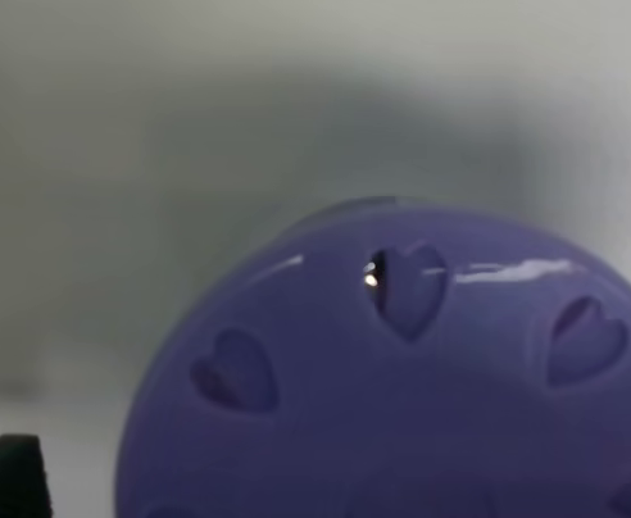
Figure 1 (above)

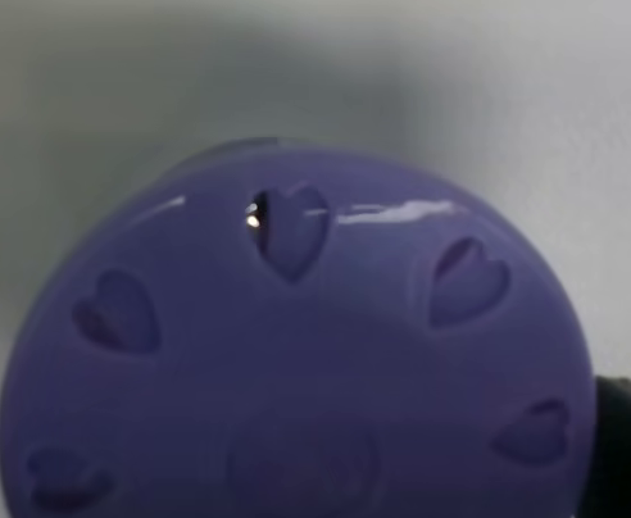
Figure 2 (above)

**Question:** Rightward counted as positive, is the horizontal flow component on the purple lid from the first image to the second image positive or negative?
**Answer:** Negative

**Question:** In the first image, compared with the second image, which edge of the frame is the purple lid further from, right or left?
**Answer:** Left

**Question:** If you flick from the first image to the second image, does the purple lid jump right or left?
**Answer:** Left

